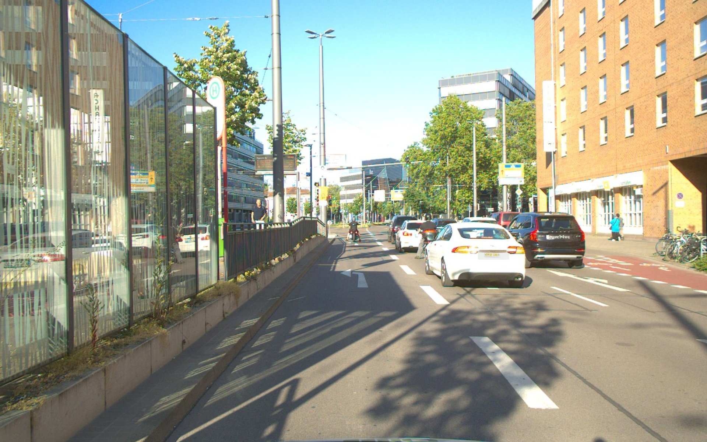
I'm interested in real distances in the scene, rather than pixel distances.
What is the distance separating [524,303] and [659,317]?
2317mm

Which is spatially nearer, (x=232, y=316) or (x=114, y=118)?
(x=114, y=118)

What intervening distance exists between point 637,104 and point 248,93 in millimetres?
29448

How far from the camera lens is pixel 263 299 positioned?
10521 millimetres

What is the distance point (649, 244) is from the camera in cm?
3159

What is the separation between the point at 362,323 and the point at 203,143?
11.2 feet

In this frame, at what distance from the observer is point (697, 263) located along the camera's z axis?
19373 millimetres

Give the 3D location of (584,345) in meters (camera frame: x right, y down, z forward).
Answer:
(2.83, 1.53, 7.47)

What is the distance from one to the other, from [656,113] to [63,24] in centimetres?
3574

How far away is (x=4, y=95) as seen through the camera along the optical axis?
3.56 meters

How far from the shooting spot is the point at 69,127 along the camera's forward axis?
4.33 meters

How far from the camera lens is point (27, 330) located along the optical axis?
12.5 ft

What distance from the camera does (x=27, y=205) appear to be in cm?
382

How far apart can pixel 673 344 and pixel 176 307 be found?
6.16 meters

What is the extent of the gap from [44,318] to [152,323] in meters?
1.84

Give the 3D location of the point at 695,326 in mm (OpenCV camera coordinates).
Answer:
(4991, 1551, 8838)

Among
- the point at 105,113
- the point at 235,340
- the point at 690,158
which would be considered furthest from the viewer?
the point at 690,158

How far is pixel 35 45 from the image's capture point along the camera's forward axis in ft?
13.1

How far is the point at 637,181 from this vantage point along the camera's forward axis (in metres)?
35.8

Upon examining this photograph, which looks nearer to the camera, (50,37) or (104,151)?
(50,37)

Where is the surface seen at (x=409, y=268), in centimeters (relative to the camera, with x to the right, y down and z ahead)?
(156, 152, 1849)

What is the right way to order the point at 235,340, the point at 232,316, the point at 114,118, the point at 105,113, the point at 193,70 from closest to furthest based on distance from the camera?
the point at 105,113
the point at 114,118
the point at 235,340
the point at 232,316
the point at 193,70

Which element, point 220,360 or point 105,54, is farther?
point 220,360
